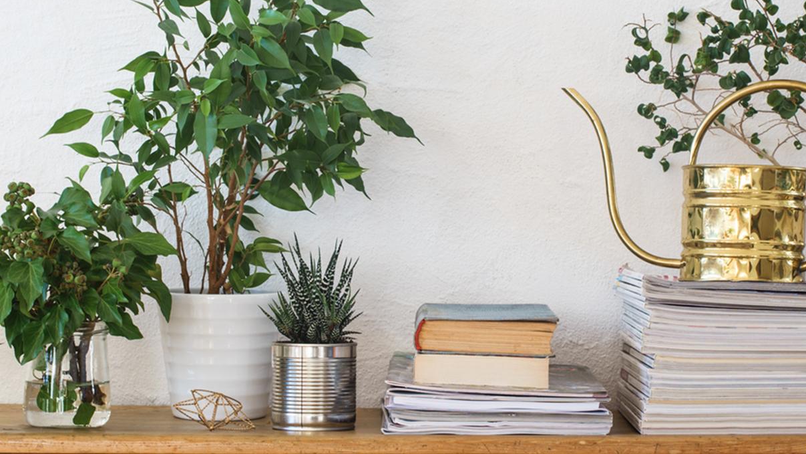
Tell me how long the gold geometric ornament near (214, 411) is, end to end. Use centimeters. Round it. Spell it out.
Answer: eight centimetres
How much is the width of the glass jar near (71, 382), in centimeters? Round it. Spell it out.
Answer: nine centimetres
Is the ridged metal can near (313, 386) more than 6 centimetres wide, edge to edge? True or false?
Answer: true
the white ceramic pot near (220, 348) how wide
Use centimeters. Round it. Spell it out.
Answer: fifteen centimetres
